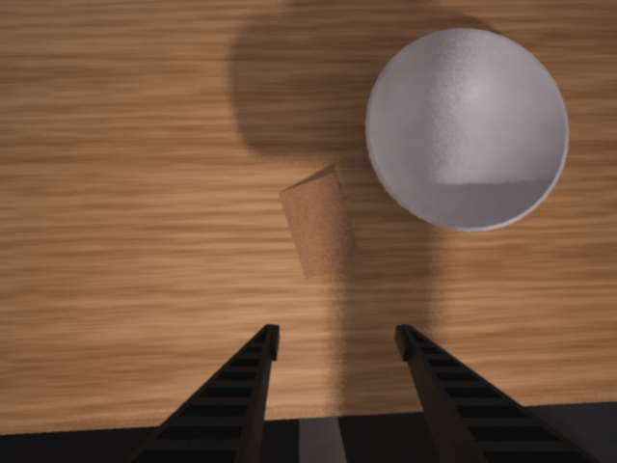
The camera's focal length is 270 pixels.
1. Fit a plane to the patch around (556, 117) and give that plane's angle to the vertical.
Approximately 15°
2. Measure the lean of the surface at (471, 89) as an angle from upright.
Approximately 46°
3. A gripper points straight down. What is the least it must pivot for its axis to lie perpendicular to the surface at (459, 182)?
Approximately 9°
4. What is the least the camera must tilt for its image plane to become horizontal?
Approximately 3°
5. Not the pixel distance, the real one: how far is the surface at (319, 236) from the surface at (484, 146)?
Approximately 19.1 centimeters
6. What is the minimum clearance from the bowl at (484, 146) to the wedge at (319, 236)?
Approximately 3.7 centimeters
